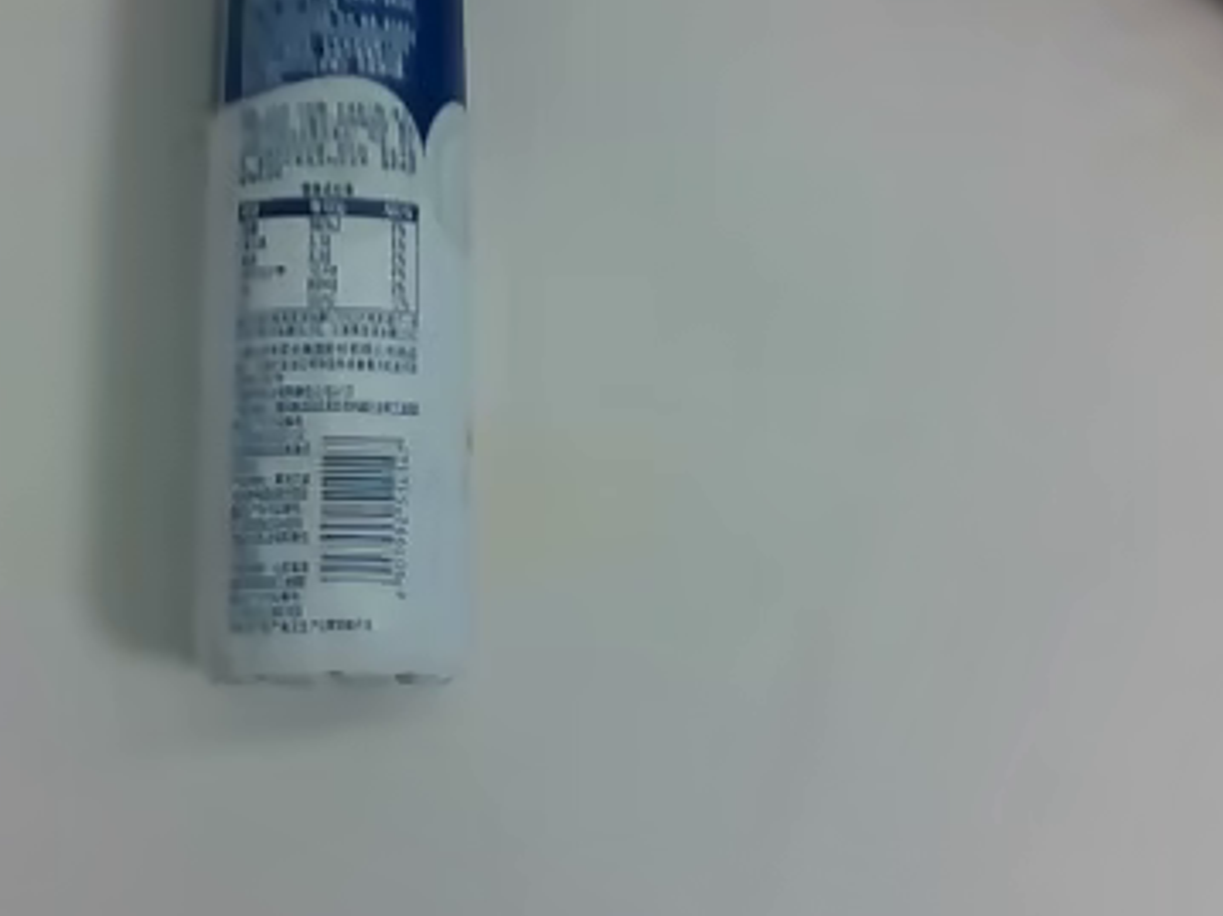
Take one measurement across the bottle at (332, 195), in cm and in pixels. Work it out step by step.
True size ≈ 4.5 cm
Opposite edges: (209, 195), (465, 195)
Apparent size = 465 − 209 = 256 px
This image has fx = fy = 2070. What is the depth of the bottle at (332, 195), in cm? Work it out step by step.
Distance from the camera = focal length × true size / apparent size = 2070 × 4.5 / 256 = 36.4 cm
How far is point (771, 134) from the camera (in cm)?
40.8
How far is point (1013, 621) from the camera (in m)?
0.396
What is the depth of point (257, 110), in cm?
35.9
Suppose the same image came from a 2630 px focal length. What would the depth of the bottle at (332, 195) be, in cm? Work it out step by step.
Distance from the camera = focal length × true size / apparent size = 2630 × 4.5 / 256 = 46.2 cm
